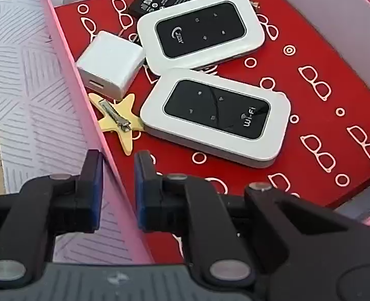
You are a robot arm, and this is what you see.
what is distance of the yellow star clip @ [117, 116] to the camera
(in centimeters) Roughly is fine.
26 centimeters
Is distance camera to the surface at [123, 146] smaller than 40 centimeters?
yes
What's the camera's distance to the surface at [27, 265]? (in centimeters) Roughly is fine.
6 centimeters
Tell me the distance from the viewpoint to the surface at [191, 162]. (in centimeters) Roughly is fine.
25 centimeters
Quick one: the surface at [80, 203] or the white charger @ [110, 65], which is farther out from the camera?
the white charger @ [110, 65]
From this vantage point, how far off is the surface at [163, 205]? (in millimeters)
102 millimeters
